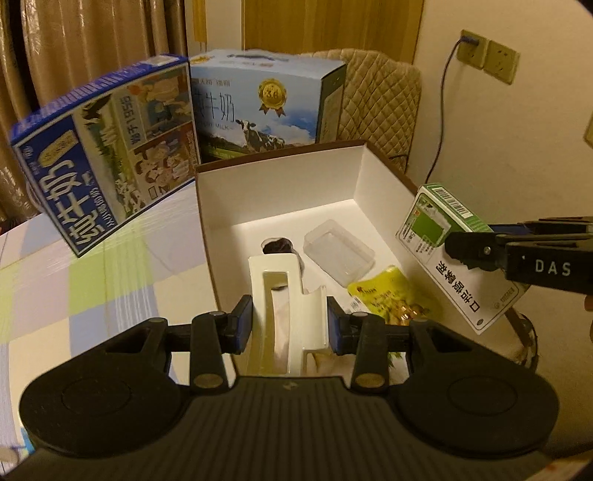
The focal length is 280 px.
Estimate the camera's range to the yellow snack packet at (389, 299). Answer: 317 millimetres
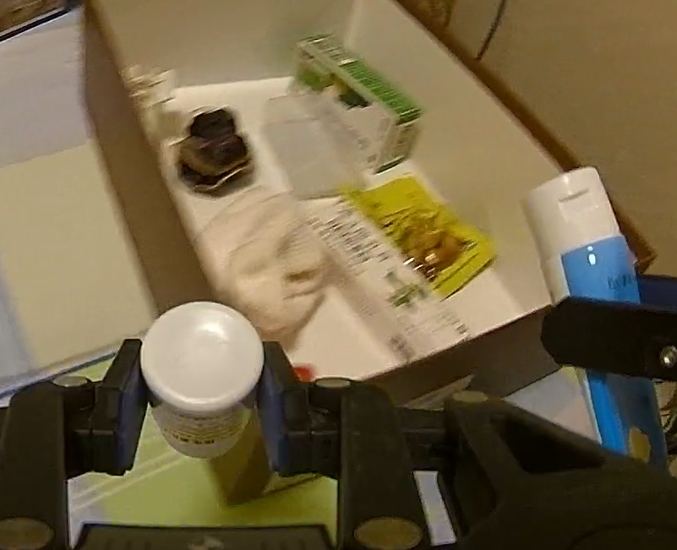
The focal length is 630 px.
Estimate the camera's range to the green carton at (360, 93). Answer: 471 millimetres
